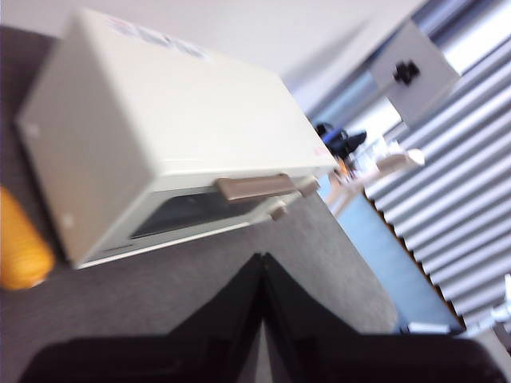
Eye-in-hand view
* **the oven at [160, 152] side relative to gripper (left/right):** left
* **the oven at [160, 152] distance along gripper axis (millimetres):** 200
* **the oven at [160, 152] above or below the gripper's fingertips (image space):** above
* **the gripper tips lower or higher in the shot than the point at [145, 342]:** higher
